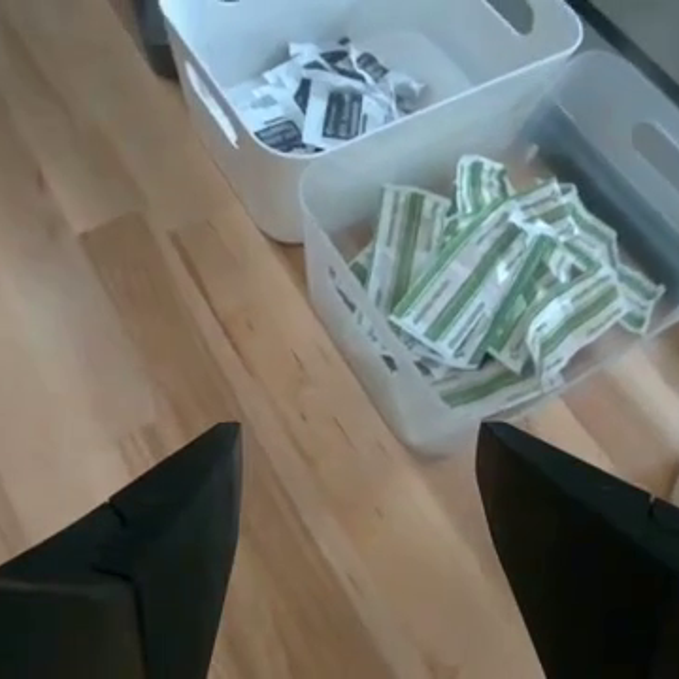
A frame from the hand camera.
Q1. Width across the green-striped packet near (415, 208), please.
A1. 0.029 metres

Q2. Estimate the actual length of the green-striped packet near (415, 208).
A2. 0.057 metres

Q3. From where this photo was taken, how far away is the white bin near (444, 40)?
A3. 0.403 metres

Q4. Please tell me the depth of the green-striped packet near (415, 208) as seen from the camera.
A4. 0.302 metres

